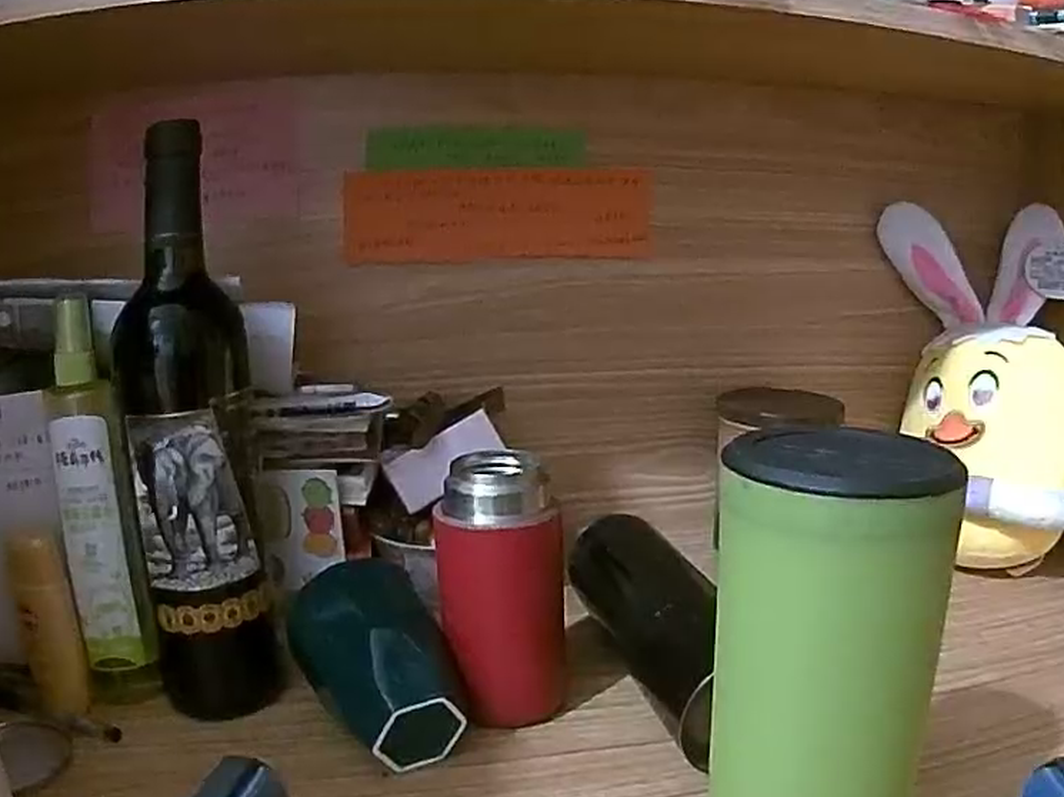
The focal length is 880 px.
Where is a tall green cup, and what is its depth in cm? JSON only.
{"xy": [836, 524], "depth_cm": 20.3}
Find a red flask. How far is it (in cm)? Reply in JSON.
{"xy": [494, 517], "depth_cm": 38.7}
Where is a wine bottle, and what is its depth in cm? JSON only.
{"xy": [176, 343], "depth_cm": 35.3}
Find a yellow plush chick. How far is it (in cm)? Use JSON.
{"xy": [994, 389], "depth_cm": 56.6}
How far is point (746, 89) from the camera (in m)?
0.569
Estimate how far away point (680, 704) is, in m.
0.373
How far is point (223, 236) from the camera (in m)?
0.505
